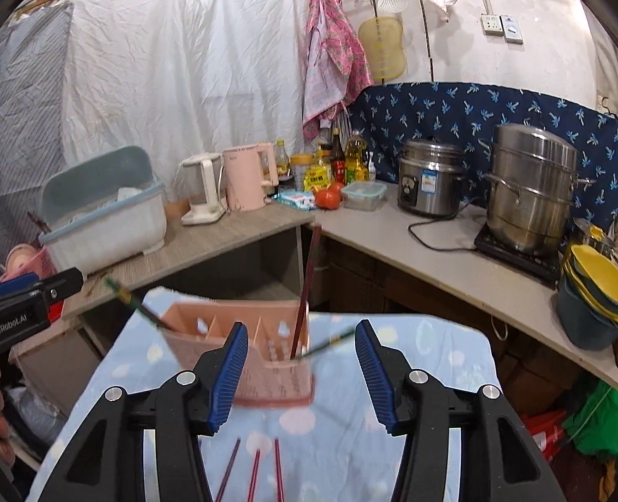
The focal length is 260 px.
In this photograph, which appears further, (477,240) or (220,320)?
(477,240)

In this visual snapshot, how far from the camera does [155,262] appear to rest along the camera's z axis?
60.4 centimetres

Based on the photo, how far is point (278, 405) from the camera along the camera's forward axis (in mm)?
313

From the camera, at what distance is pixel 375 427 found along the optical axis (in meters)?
0.272

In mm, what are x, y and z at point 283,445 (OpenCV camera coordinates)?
(-31, 248, 261)

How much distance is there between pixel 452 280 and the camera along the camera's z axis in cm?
52.2

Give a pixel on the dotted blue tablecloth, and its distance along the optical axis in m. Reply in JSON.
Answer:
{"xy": [355, 435], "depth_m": 0.265}

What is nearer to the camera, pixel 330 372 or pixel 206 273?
pixel 330 372

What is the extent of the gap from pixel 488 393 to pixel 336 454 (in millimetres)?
277

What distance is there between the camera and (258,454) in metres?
0.249

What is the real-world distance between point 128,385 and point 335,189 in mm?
878

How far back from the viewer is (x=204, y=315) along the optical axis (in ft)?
1.058

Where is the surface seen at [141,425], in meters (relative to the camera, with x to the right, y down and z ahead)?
(-0.053, 0.055, 0.055)

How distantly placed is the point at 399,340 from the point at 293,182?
84.8 centimetres

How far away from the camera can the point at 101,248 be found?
0.529m

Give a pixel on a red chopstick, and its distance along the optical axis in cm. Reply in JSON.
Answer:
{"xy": [306, 293], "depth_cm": 29.4}

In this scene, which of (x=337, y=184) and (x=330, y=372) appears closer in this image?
(x=330, y=372)

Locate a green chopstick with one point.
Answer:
(326, 342)

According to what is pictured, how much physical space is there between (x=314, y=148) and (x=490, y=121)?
2.817 feet

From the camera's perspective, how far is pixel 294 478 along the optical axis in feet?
0.714
